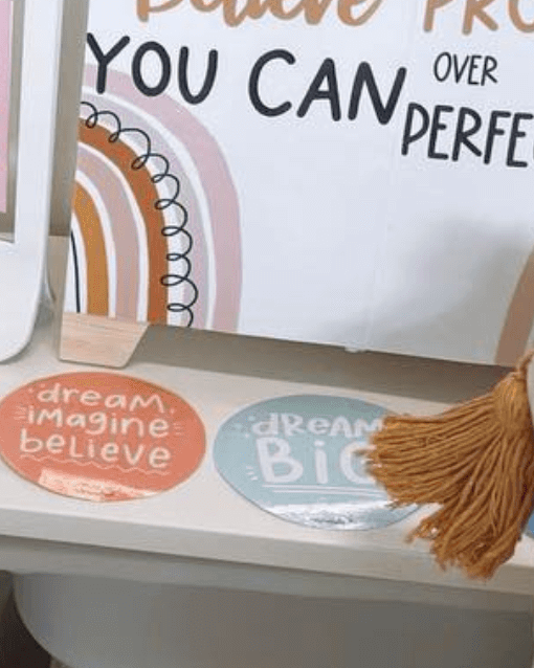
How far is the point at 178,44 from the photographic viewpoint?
0.94 meters

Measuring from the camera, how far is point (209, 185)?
98cm

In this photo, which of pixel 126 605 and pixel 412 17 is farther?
pixel 126 605

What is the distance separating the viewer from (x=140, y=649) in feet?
3.60

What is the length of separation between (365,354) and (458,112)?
217 mm

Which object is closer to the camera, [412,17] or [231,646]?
[412,17]

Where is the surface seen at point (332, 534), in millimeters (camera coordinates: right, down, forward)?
(40, 121, 930)

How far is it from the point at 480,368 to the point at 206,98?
0.93ft

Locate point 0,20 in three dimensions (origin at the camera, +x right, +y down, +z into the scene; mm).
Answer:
(-166, -195, 975)

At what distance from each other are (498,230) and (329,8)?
0.58ft

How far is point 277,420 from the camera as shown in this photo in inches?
40.1

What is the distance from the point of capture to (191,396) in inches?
40.6

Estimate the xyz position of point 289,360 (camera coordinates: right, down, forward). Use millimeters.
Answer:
(16, 19, 1080)

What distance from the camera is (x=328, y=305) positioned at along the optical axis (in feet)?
3.30

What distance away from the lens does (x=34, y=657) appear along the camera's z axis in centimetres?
128

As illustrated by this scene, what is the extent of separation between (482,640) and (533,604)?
0.37 ft

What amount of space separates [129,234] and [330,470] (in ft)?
0.66

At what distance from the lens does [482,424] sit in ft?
2.65

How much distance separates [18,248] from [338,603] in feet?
1.10

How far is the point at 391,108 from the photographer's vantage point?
0.94 meters
